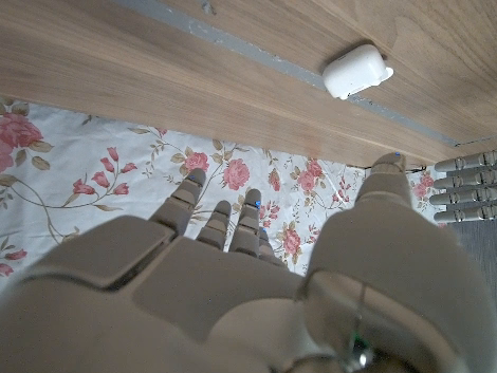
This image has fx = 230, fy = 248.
### The small white AirPod seen at column 357, row 72 width, in cm? A rough figure will do. Return JSON.
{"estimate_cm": 4}

